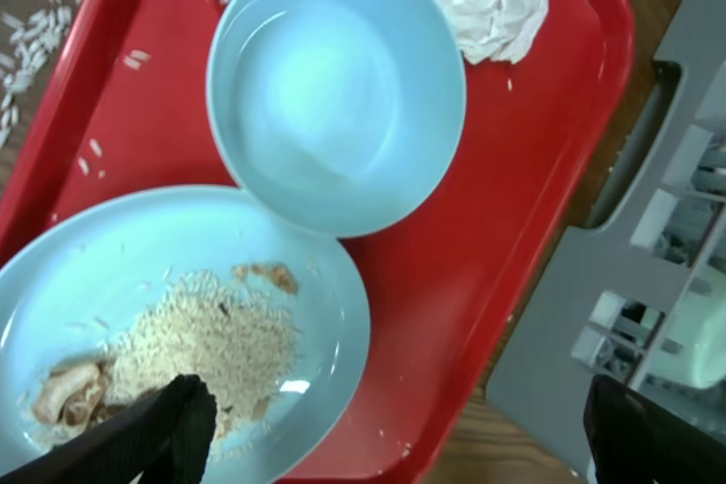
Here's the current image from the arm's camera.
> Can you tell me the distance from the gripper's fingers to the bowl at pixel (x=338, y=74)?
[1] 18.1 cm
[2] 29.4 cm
1
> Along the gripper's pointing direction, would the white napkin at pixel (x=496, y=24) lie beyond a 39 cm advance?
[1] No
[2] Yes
1
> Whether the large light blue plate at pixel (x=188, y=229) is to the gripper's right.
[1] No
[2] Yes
1
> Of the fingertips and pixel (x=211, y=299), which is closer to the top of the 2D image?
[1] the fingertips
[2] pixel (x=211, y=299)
2
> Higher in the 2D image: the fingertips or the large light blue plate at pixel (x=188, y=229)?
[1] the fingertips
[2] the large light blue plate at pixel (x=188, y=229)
2
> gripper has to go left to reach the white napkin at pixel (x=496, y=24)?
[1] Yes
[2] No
2
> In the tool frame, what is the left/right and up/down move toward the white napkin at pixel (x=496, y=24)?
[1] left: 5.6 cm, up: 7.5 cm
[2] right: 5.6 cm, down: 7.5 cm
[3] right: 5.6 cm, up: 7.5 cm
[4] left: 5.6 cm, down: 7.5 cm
3
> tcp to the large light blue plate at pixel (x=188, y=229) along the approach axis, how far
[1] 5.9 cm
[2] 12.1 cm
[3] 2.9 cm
2
